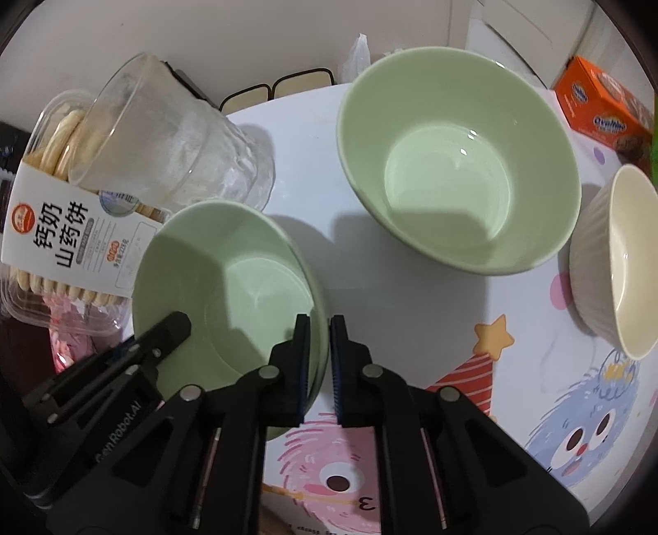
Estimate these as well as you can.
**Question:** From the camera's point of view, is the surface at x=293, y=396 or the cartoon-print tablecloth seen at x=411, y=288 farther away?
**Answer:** the cartoon-print tablecloth seen at x=411, y=288

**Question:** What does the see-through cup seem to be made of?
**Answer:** It seems to be made of clear plastic.

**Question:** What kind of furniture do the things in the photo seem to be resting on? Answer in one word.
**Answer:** Table

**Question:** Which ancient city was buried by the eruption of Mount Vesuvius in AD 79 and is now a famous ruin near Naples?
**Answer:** The Roman city of Pompeii was buried by that eruption.

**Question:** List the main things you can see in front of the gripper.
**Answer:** Two green bowls, a cream cup, a clear cup, a food package, an orange box

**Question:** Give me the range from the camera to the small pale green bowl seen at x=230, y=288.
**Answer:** 15.9 centimetres

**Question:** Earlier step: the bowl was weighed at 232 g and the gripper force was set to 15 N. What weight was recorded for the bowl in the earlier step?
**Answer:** 232 g

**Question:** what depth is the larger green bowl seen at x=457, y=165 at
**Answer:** 13.5 centimetres

